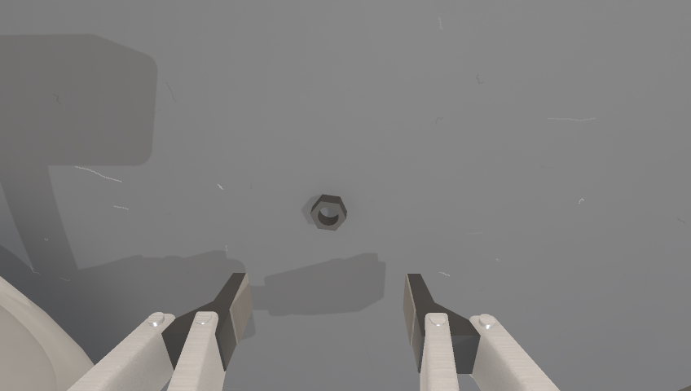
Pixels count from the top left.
How far does the nut at (326, 220) lie from the point of view of this shot in inches?
About 5.5 inches.
How far does pixel (121, 56) lie from the point of view of this shot in inches?
About 4.6 inches.
How far does pixel (112, 213) lie from the point of view of this shot in inches?
About 5.8 inches.
How far does pixel (353, 283) lie from the point of view of this shot in inches?
About 6.2 inches.
How far does pixel (540, 305) lie from the point of view of this shot in inches?
About 6.1 inches.
How far does pixel (382, 221) lie from the point of view of this shot in inches?
About 5.5 inches.
What distance separates pixel (294, 128) from the camera in inches?
About 4.9 inches.
Depth to pixel (20, 129), please. Measure in inches.
About 5.2 inches.
